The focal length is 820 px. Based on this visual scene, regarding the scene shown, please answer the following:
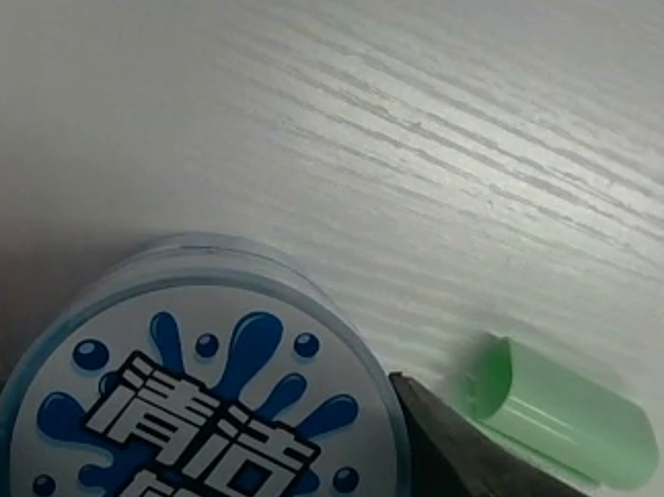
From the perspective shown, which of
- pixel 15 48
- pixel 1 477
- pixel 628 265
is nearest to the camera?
pixel 1 477

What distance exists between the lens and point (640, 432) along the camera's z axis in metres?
0.19

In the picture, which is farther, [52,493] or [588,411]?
[588,411]

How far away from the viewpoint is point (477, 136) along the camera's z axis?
189 millimetres

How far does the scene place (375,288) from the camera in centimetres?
18.8

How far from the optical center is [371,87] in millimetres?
184

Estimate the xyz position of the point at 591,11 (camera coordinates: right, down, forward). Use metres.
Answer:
(0.057, -0.053, 0.191)

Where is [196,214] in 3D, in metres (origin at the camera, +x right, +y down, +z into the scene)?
(-0.030, -0.007, 0.180)

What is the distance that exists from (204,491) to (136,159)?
0.281 ft

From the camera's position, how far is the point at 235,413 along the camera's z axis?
11.6 cm

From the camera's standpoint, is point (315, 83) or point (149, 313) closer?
point (149, 313)

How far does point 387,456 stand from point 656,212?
4.63 inches

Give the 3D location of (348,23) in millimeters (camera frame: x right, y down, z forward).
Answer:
(3, -49, 183)

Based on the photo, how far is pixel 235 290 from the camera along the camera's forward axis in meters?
0.12

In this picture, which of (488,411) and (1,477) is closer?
(1,477)

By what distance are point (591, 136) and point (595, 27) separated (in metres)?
0.02

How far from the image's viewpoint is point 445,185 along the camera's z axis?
189mm

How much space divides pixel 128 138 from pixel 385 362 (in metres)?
0.08

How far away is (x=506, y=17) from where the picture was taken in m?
0.19

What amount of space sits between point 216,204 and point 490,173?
0.204ft

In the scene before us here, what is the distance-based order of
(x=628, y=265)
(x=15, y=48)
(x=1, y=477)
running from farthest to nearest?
(x=628, y=265), (x=15, y=48), (x=1, y=477)

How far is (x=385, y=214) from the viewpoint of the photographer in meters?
0.19
